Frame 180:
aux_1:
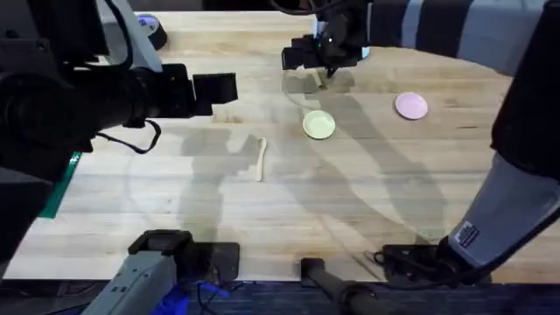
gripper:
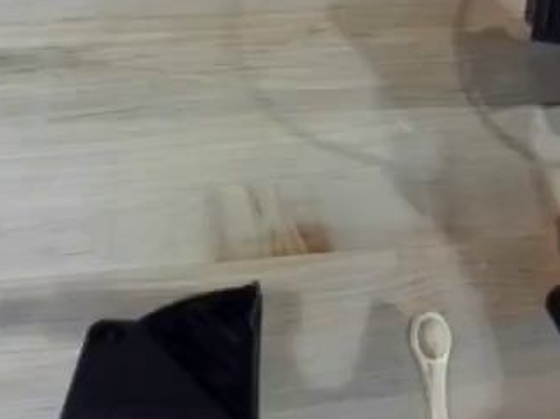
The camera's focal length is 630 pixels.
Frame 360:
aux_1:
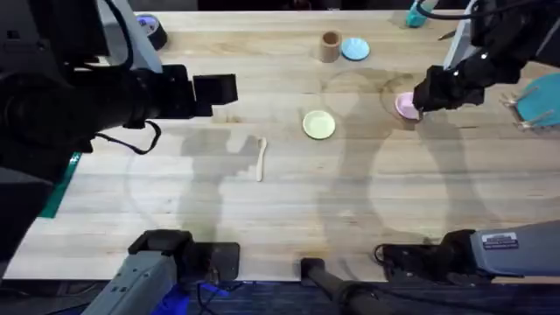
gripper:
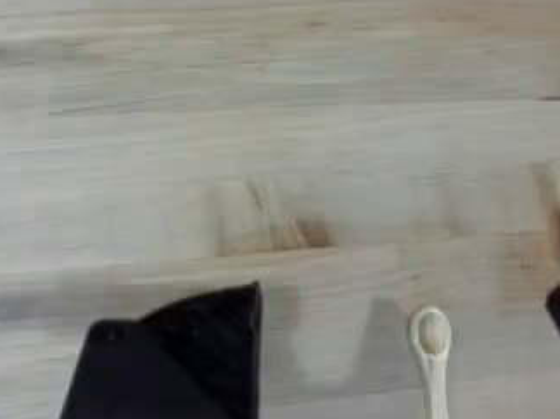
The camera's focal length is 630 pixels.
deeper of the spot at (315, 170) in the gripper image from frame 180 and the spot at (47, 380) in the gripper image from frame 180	the spot at (315, 170) in the gripper image from frame 180
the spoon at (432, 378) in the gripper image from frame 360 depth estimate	38.6 centimeters
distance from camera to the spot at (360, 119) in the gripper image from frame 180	41.7 centimeters
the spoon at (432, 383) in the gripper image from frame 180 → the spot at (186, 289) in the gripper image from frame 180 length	16.4 centimeters
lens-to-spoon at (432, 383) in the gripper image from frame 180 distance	38.6 centimeters
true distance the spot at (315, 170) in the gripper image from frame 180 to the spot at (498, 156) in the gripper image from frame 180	12.9 centimeters
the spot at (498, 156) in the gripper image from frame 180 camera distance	43.3 centimeters
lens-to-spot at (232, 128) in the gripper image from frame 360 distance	39.4 centimeters
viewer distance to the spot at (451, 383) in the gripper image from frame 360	39.0 centimeters
